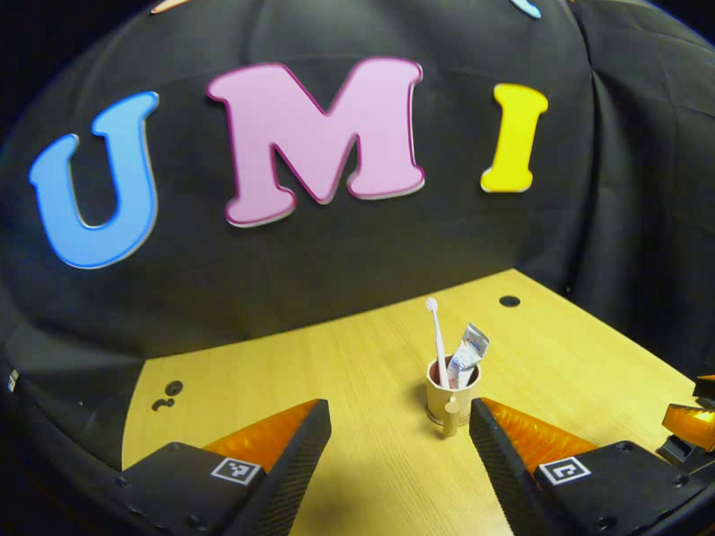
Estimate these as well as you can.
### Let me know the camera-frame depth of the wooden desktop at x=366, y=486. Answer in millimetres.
296

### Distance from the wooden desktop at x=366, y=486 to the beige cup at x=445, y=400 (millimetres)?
196

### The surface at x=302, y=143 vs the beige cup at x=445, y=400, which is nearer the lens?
beige cup at x=445, y=400

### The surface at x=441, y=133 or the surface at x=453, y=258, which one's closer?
surface at x=441, y=133

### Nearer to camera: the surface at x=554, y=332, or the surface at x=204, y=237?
surface at x=204, y=237

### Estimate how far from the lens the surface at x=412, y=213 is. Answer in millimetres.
557

